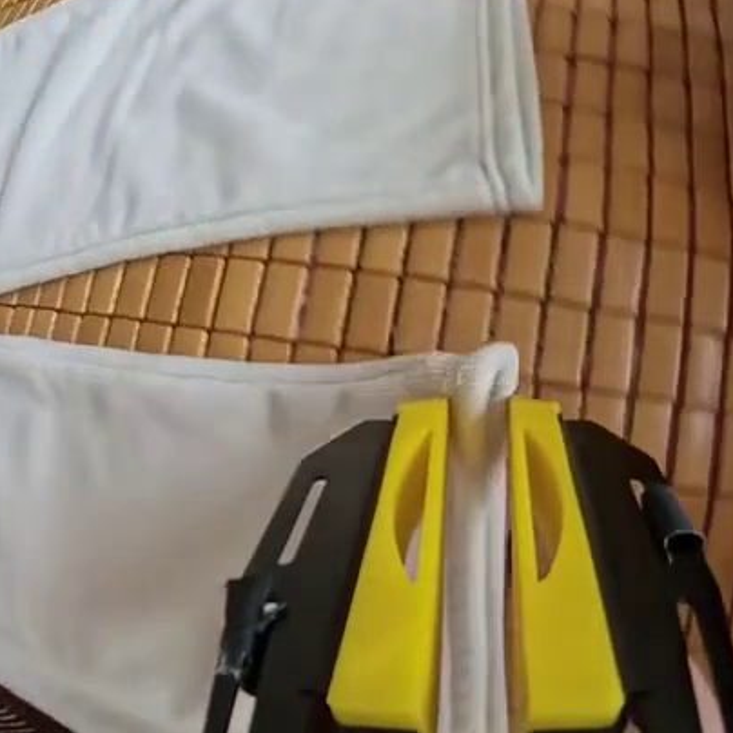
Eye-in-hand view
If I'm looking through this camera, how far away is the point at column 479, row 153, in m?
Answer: Its depth is about 0.265m.
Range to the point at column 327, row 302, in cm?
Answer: Depth: 28.3cm.
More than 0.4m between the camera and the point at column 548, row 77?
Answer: no
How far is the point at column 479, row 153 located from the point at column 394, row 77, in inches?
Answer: About 3.1in apart.
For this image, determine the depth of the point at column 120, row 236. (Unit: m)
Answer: Its depth is about 0.317m.
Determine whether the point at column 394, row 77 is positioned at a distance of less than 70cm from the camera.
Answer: yes
